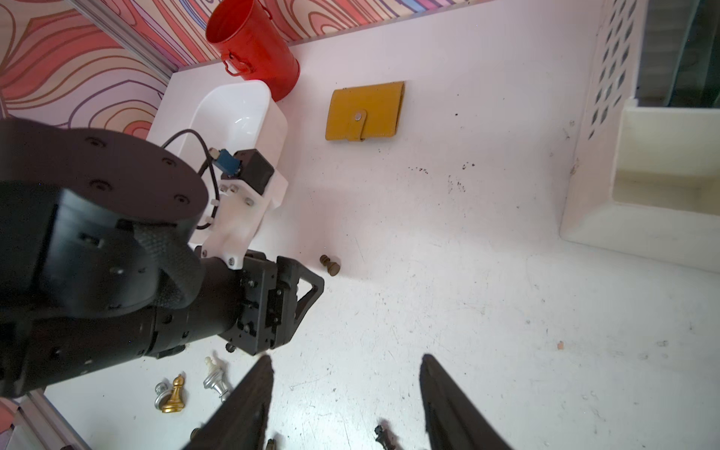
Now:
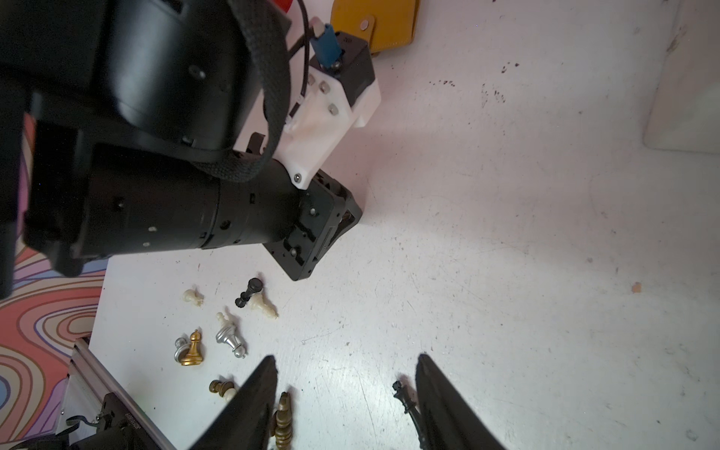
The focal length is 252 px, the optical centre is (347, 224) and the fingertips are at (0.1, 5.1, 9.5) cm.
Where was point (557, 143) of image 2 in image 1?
[502, 228]
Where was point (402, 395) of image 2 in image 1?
[383, 439]
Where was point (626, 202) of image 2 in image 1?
[551, 278]
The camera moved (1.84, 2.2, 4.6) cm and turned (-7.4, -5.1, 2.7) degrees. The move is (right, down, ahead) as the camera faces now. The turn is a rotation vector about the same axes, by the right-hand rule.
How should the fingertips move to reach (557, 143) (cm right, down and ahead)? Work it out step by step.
Same point in image 1: (502, 228)
Lens distortion: small, but non-square pixels can throw off triangulation
Estimated depth ≈ 19.5 cm
Right of the camera ≈ 16.3 cm
Down from the camera ≈ -5.9 cm
From the fingertips = (right, down, depth) − fingertips = (16.3, -5.9, 19.5) − (0.1, 5.1, 9.5) = (16.2, -11.0, 10.0) cm
Between the fingers? no
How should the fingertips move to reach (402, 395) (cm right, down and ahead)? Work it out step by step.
Same point in image 1: (383, 439)
Lens distortion: small
Corrected for the turn = (383, 439) rotated by (7.4, 5.1, -2.7) degrees = (410, 389)
Shift in x = 410 − 402 = 8 px, too small to triangulate
Estimated depth ≈ 21.4 cm
Right of the camera ≈ 4.7 cm
Down from the camera ≈ 13.6 cm
From the fingertips = (right, down, depth) − fingertips = (4.7, 13.6, 21.4) − (0.1, 5.1, 9.5) = (4.6, 8.5, 11.9) cm
Between the fingers? no
